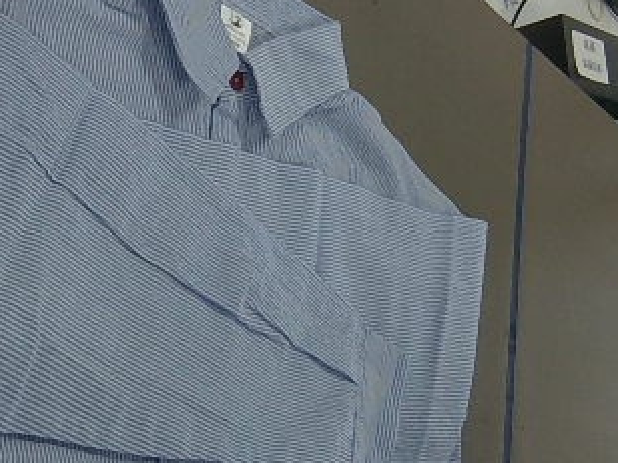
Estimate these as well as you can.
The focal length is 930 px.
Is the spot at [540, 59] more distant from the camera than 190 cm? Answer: No
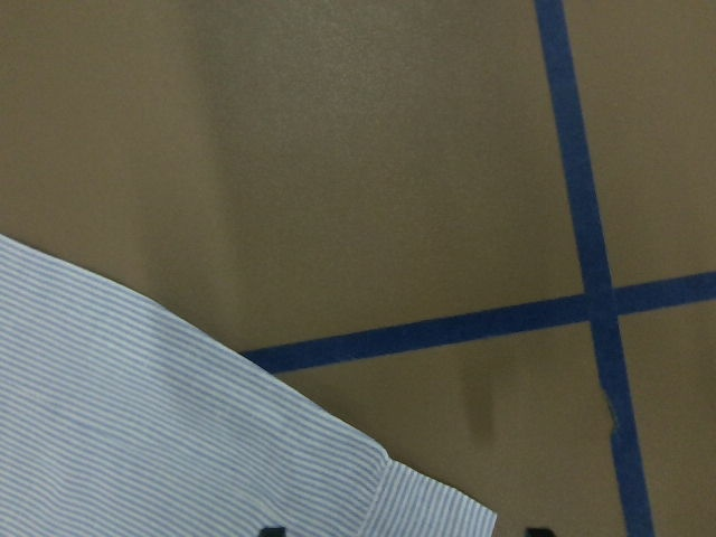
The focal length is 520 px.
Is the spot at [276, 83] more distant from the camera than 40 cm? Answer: No
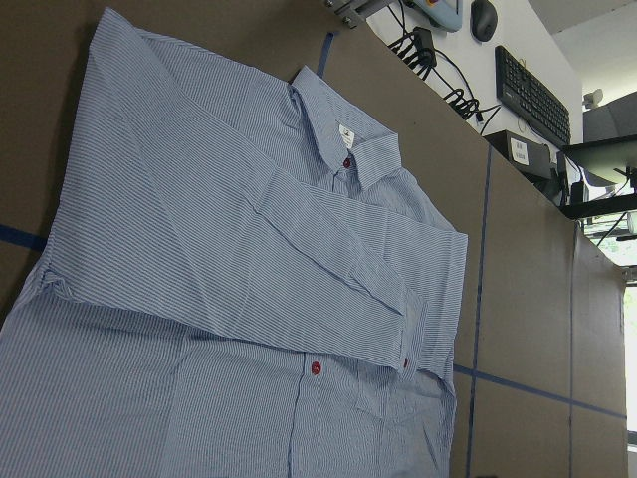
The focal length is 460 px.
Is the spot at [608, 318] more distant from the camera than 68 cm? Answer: Yes
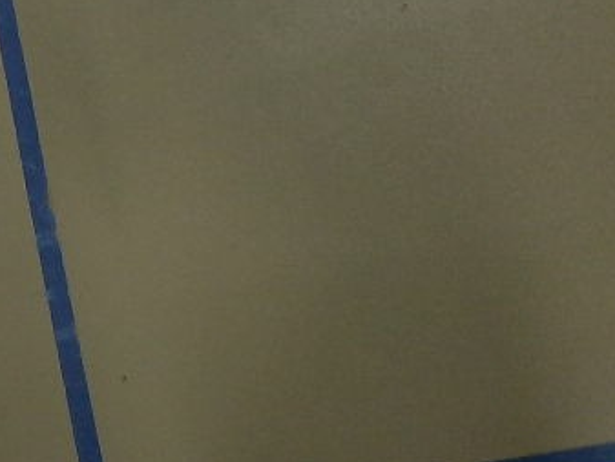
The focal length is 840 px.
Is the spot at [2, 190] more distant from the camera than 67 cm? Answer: No
